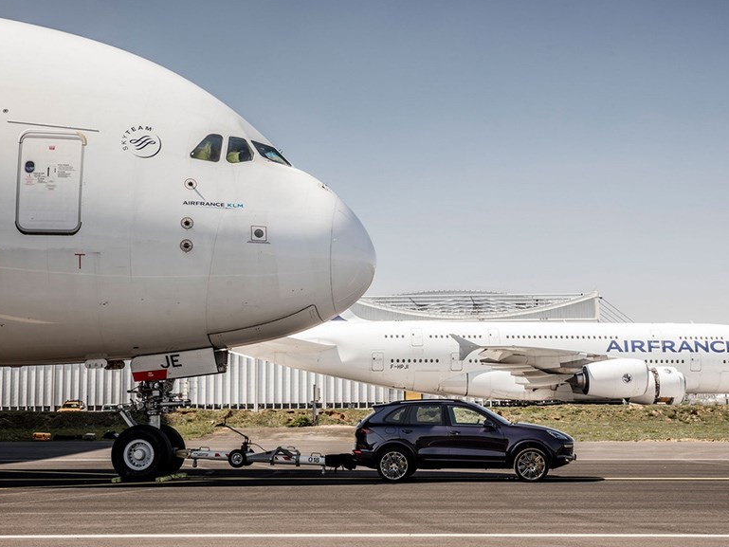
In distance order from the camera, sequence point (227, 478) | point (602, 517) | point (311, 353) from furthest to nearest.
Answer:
1. point (311, 353)
2. point (227, 478)
3. point (602, 517)

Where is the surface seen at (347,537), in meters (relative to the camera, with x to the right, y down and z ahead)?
(-0.18, 2.82, 9.11)

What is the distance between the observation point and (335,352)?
40180mm

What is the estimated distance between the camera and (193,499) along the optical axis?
1229cm

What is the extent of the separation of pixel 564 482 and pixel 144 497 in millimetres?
7341

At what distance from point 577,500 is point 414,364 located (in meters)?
27.8

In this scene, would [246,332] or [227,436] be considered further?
[227,436]

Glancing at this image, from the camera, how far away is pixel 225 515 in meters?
10.7

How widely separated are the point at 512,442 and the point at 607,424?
21.1 meters

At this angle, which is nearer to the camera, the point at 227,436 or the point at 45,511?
the point at 45,511

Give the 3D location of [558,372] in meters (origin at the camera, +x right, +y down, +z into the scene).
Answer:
(9.04, 4.59, 39.56)

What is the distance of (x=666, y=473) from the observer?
17.0m

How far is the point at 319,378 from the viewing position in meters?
54.5

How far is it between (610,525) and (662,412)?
28.6m

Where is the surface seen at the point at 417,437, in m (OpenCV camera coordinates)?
(0.96, 2.95, 15.32)

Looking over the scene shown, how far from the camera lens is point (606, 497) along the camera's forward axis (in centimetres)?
1283

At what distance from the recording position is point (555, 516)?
423 inches

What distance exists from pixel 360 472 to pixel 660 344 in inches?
1096

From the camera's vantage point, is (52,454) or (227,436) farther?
(227,436)

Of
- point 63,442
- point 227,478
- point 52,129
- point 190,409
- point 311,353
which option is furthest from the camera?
point 190,409

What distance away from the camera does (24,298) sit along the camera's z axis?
12.6m

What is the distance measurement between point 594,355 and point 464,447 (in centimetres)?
2526

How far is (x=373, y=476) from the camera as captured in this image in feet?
54.4
